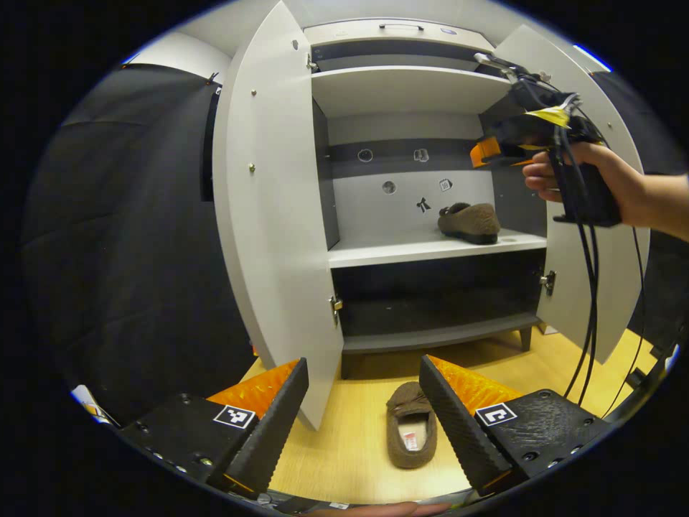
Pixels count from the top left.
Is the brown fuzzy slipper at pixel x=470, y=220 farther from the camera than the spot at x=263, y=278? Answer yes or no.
Yes.

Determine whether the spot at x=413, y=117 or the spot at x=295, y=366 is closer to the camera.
The spot at x=295, y=366.

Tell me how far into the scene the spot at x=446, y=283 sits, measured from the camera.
About 648 mm.

